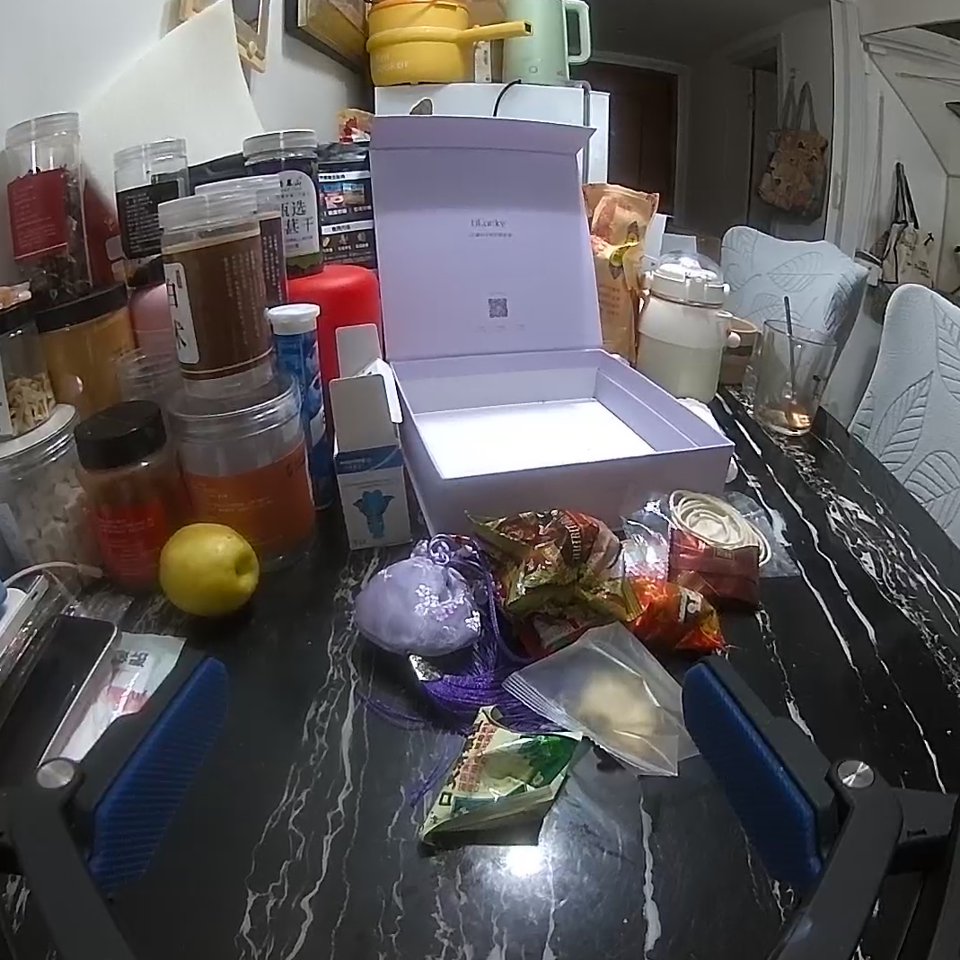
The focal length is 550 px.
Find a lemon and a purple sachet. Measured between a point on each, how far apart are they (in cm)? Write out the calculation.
Lemon: at (208, 569), depth: about 27.5 cm
Purple sachet: at (418, 608), depth: about 26.6 cm
Gap across the image: about 11.5 cm
Depth gap = 27.5 - 26.6 = 0.9 cm
Straight-line distance = sqrt(gap across the image^2 + depth gap^2) = sqrt(11.5^2 + 0.9^2) = 11.5 cm
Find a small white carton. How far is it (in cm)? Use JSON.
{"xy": [368, 464], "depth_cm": 32.7}
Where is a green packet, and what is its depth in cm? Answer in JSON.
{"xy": [503, 774], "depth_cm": 20.4}
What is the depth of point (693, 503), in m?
0.360
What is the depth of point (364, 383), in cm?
29.8
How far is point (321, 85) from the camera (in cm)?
84.2
